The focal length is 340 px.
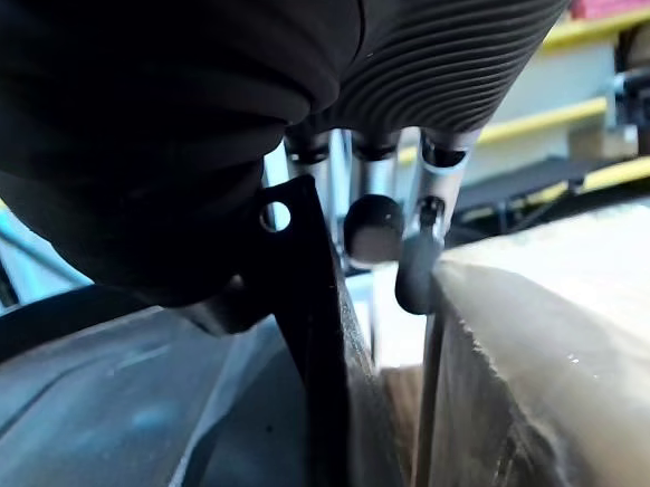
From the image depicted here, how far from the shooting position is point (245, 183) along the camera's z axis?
0.068 m

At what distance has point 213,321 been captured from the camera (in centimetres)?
8.7

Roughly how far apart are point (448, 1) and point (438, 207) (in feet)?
0.224

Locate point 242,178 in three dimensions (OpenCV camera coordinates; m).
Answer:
(-0.016, -0.013, 0.066)

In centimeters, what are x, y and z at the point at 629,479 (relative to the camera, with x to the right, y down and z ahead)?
(6.5, 5.0, 6.8)

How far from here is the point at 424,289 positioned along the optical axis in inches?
4.94

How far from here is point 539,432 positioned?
76 millimetres

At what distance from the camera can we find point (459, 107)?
95mm

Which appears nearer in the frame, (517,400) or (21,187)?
(21,187)

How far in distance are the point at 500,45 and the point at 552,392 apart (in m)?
0.082

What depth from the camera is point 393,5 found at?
61 mm

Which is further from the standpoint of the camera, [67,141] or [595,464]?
[595,464]

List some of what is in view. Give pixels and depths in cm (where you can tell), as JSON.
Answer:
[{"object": "cardboard box", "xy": [563, 363], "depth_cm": 7.7}, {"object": "housing", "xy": [307, 352]}]

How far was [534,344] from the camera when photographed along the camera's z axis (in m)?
0.079

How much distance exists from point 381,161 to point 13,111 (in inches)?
3.96

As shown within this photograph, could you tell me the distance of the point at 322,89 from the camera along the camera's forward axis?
0.068 m

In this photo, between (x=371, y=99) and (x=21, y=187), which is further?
(x=371, y=99)

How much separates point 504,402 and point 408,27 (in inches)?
3.49
